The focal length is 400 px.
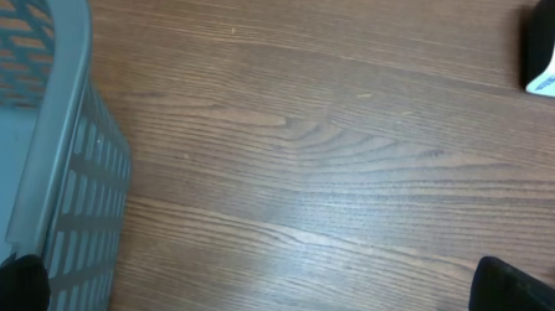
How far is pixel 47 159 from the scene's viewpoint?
0.16 m

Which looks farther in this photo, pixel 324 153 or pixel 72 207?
pixel 324 153

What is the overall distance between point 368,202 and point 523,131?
0.691 feet

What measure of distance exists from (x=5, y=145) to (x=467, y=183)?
52.5 cm

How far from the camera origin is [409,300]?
0.45m

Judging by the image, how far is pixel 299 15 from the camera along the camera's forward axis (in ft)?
1.65

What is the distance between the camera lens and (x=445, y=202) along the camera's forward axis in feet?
1.54

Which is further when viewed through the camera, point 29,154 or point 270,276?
point 270,276

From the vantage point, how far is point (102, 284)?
35.9 centimetres

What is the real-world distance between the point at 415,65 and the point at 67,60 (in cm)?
42.6

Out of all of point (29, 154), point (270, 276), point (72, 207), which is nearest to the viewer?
point (29, 154)

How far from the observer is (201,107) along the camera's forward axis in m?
0.47

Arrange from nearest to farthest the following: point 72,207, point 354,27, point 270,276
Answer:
point 72,207, point 270,276, point 354,27

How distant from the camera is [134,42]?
47.9cm

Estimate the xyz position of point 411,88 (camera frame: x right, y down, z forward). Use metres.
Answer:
(0.162, -0.082, 0.495)

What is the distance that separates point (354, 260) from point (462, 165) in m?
0.17

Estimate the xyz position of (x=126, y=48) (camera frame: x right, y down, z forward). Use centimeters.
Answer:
(-18.5, -13.0, 47.7)

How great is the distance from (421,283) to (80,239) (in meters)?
0.35

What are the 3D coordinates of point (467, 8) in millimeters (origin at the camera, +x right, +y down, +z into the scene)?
(244, -191, 523)

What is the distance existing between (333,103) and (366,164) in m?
0.08

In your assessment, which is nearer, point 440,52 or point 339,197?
point 339,197

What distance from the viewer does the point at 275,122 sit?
0.47 m

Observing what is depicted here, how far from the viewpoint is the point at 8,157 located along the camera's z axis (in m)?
0.43
